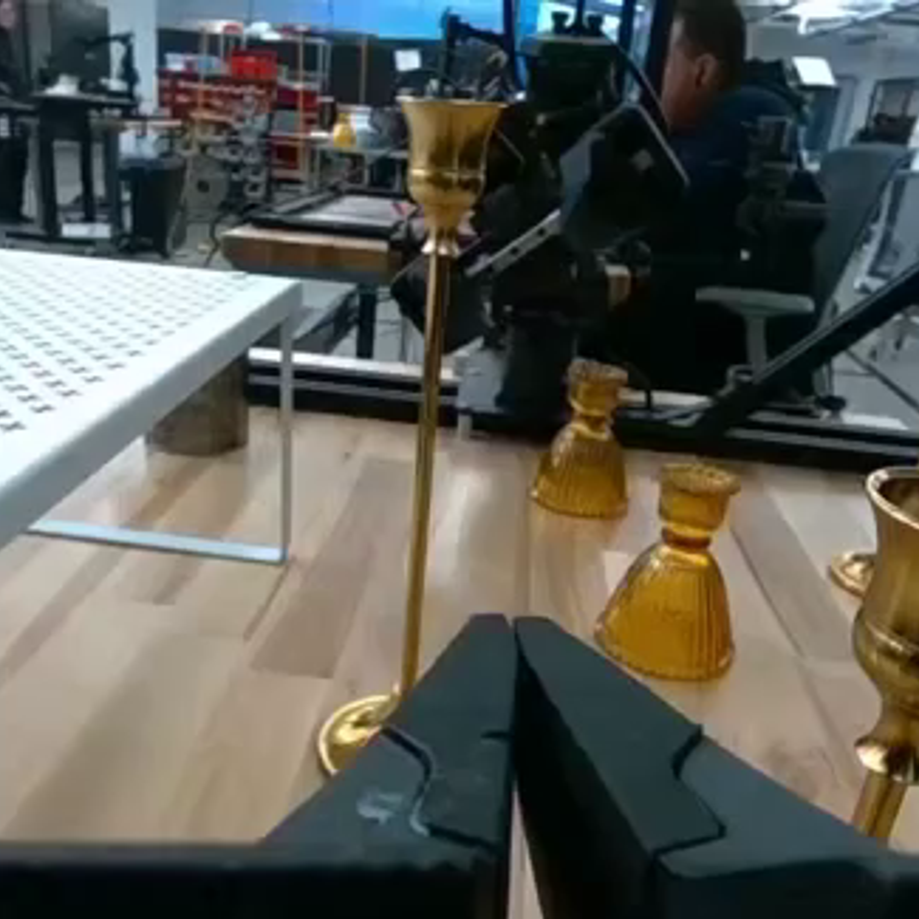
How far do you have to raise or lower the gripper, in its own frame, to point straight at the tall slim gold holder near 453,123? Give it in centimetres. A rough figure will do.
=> Move the gripper 7 cm up.
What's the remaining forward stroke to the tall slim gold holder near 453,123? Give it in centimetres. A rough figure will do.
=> Around 19 cm forward.
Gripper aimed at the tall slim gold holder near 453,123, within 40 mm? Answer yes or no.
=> No
